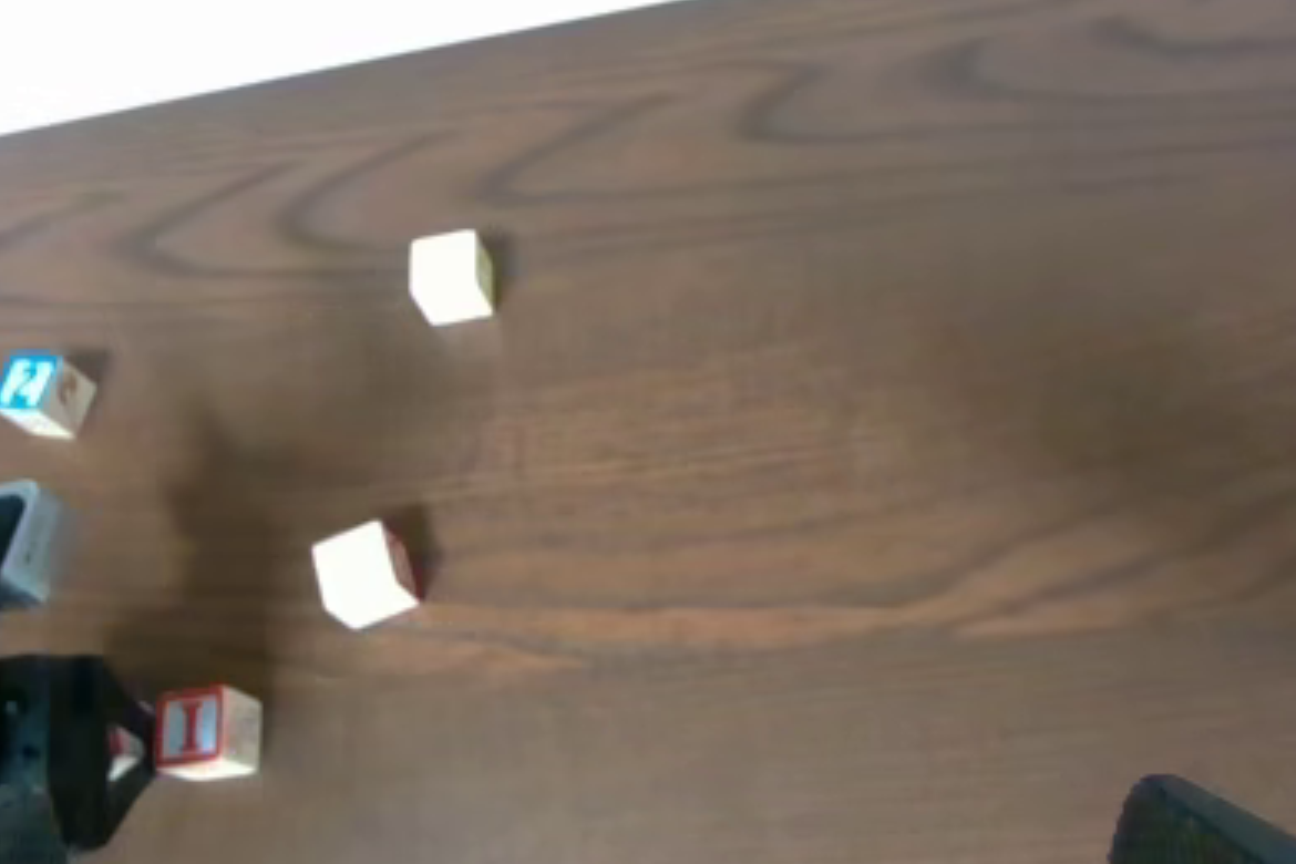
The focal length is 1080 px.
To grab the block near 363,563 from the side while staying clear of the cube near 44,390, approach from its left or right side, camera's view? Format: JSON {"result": "right"}
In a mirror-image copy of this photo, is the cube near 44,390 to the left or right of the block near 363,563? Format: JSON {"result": "right"}
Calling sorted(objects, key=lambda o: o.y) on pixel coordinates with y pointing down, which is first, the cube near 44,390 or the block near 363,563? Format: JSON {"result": "the cube"}
